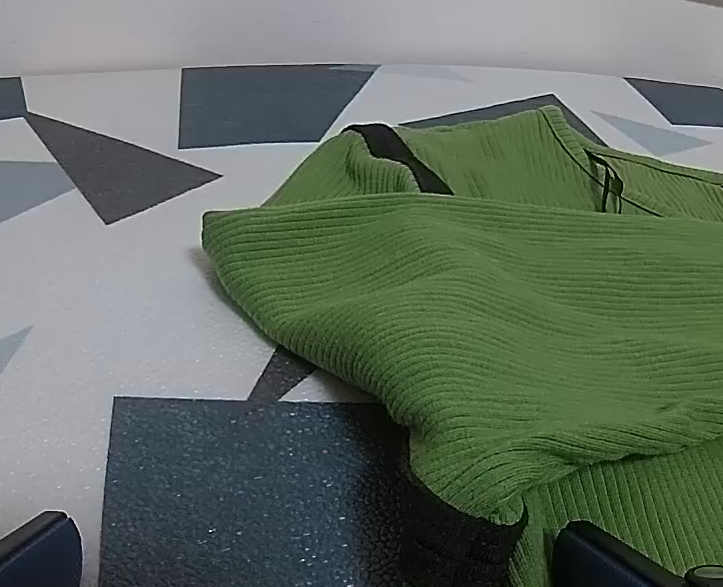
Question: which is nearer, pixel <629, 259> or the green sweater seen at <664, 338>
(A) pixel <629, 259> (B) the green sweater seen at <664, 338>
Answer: B

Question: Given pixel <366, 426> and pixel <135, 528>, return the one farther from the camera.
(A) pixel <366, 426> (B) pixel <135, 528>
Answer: A

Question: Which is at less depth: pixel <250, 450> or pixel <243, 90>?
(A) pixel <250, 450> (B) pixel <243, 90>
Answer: A

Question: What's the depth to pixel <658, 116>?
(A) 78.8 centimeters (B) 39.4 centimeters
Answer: B

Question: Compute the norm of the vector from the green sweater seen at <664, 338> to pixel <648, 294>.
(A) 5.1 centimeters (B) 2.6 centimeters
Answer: B

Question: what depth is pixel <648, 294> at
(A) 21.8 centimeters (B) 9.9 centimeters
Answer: A

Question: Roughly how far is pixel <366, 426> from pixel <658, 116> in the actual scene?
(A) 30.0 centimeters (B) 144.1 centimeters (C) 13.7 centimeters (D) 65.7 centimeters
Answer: A

